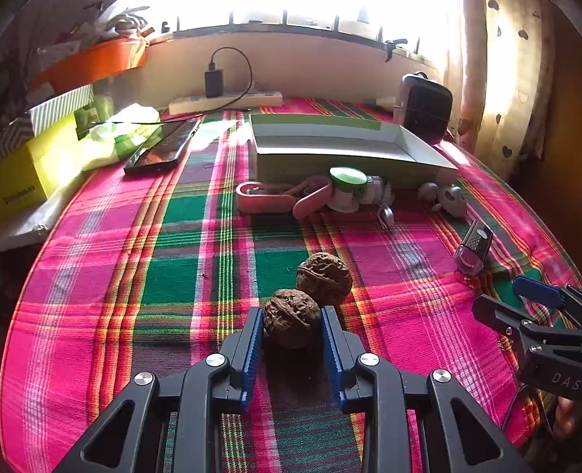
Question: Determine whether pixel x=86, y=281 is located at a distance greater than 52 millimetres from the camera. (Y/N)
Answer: Y

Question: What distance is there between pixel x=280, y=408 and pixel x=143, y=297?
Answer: roughly 106 millimetres

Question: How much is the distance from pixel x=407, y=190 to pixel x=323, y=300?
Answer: roughly 189 millimetres

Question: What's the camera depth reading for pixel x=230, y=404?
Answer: roughly 60 millimetres

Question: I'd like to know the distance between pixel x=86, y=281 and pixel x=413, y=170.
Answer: roughly 317 millimetres

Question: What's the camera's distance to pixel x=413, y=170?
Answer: roughly 229 millimetres

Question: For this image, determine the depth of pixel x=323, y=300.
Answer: roughly 123 millimetres

